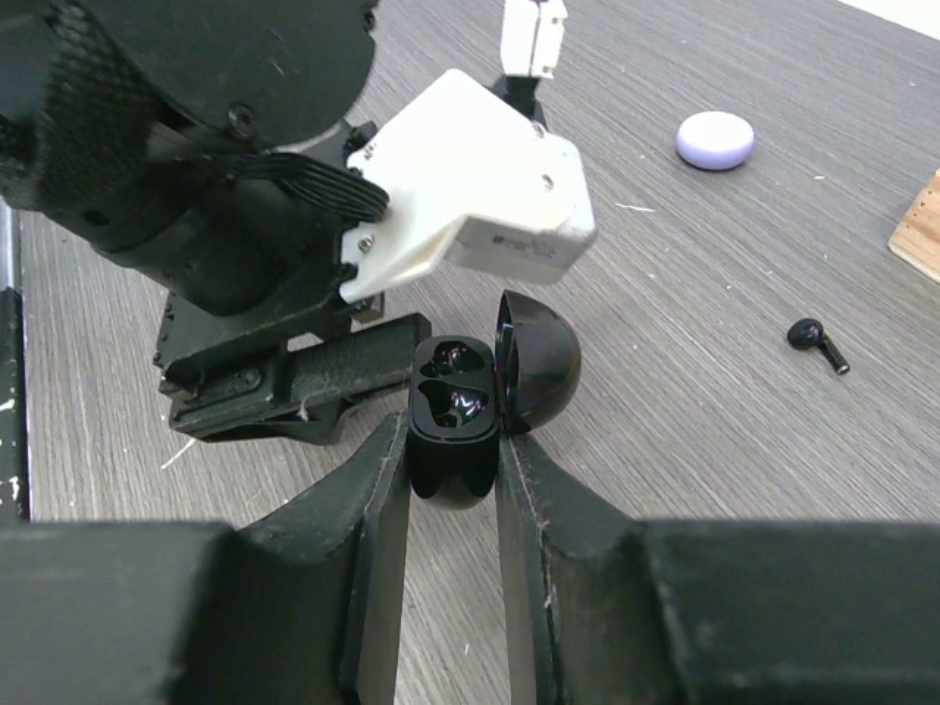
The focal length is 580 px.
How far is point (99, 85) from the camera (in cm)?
11.2
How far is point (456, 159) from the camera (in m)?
0.159
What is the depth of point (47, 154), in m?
0.120
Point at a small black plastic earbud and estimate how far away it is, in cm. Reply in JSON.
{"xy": [808, 334], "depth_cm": 28.6}
